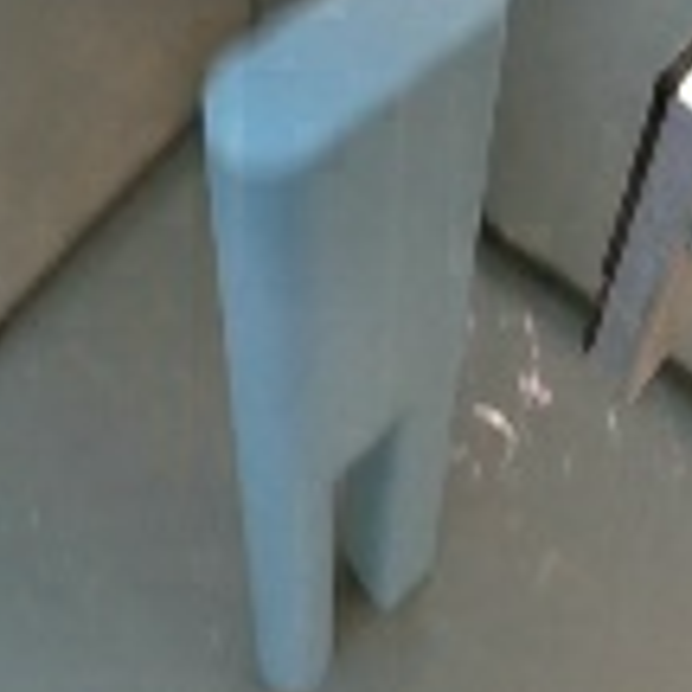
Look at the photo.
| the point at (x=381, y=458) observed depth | 8.9 inches |
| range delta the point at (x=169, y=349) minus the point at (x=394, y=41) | 6.2 inches |
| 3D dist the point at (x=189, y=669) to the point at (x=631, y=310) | 6.7 inches |
